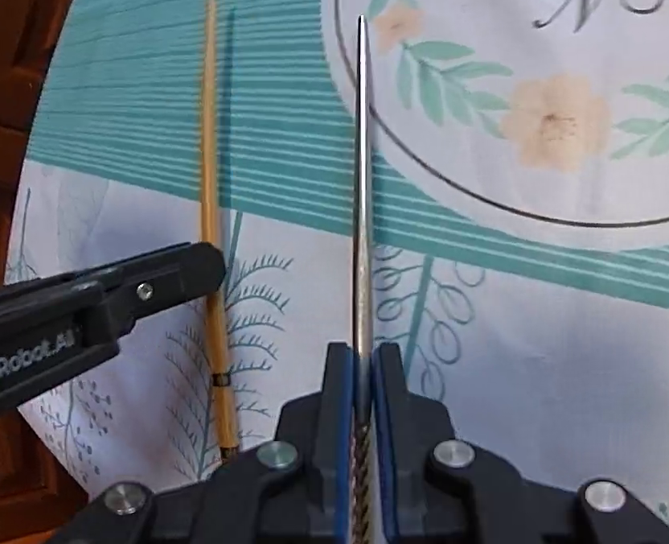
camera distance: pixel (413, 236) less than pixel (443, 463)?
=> no
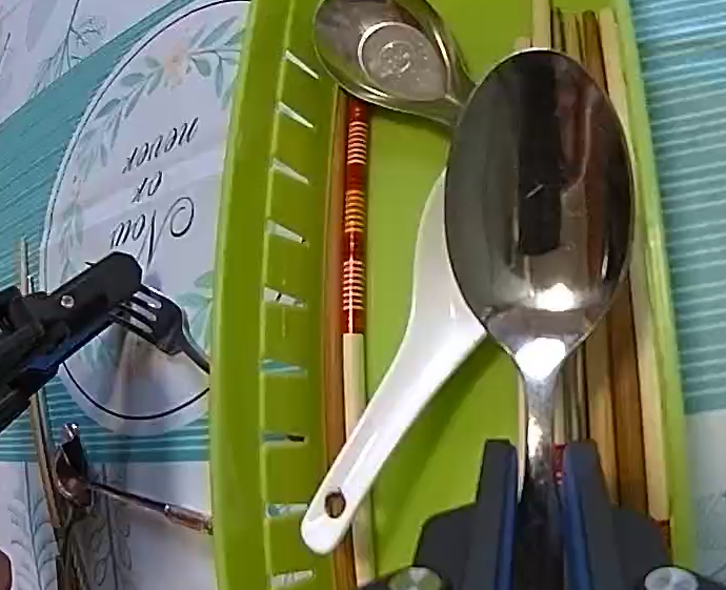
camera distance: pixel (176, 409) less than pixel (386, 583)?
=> no
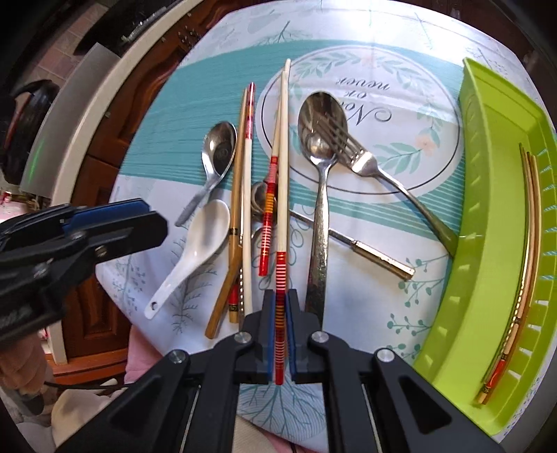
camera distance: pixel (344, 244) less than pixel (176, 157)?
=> yes
